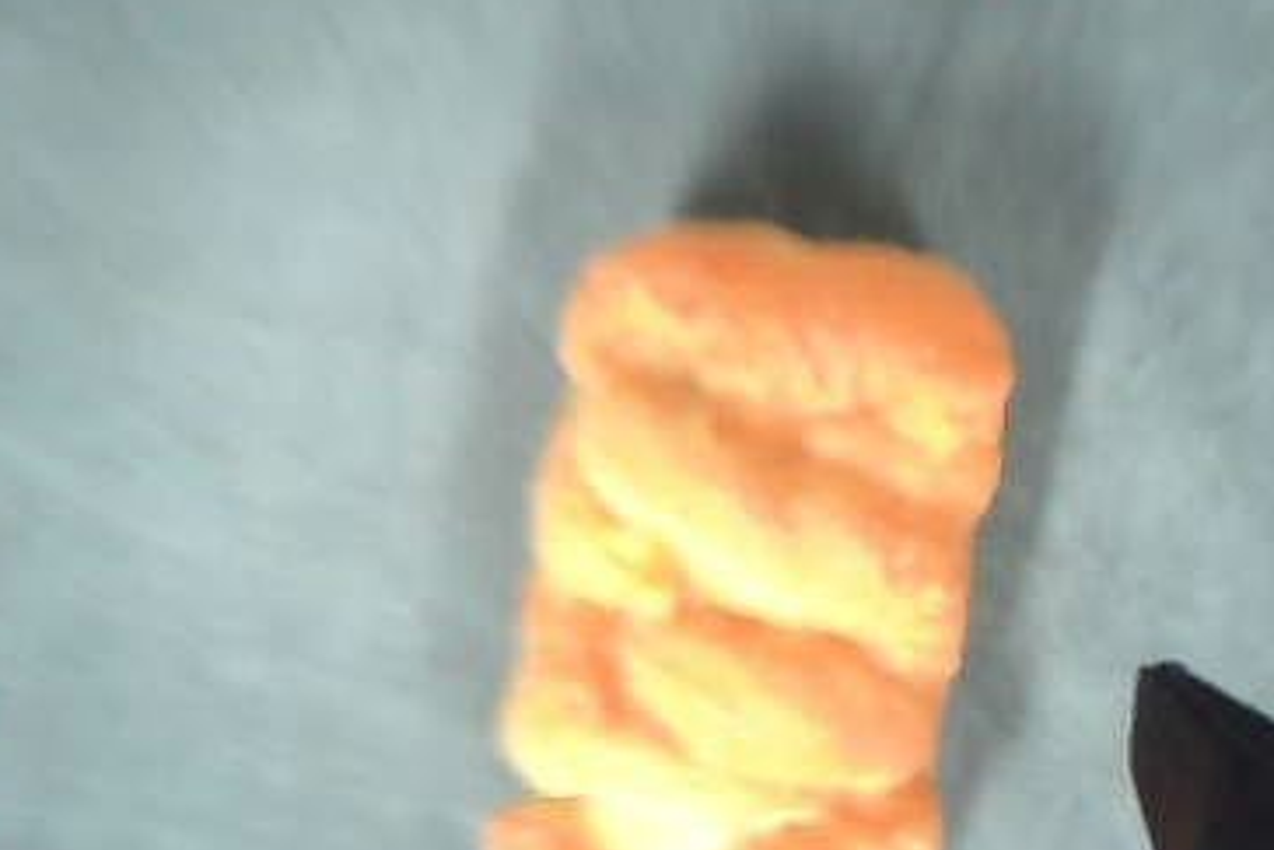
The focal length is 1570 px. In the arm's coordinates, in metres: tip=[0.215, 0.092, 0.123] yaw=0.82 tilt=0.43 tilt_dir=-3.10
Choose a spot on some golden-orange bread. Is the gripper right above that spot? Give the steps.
Golden-orange bread: at (750, 648)
Going straight down, the gripper lands at: (722, 557)
Gap right in the image ~ 0.003 m
Gap up in the image ~ -0.011 m
Image right, in the arm's axes = (cos(yaw), sin(yaw)) = (cos(0.82), sin(0.82)) = (0.682, 0.731)
Image up, in the arm's axes = (-sin(yaw), cos(yaw)) = (-0.731, 0.682)
Move = gap right * image right + gap up * image up = 0.003 * (0.682, 0.731) + (-0.011) * (-0.731, 0.682) = (0.010, -0.005) m
New position = tip + move = (0.215, 0.092) + (0.010, -0.005) = (0.225, 0.087) m
Length of the move = sqrt(0.010**2 + (-0.005)**2) = 0.011 m
Lined up (within 0.02 m)? 0.011 < 0.02, so yes
